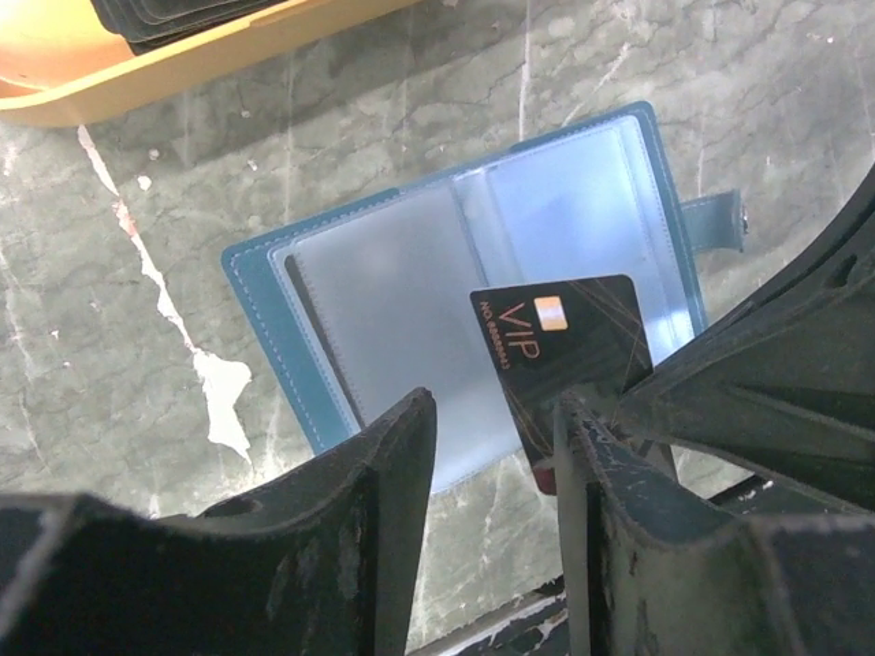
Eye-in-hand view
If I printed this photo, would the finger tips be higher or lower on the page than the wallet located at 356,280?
Lower.
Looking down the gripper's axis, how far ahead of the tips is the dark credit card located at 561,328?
3.4 cm.
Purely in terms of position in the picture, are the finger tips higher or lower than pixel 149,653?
Higher.
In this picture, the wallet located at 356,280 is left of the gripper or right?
Left.
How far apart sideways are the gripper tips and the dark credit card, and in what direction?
Right: 1.9 cm.
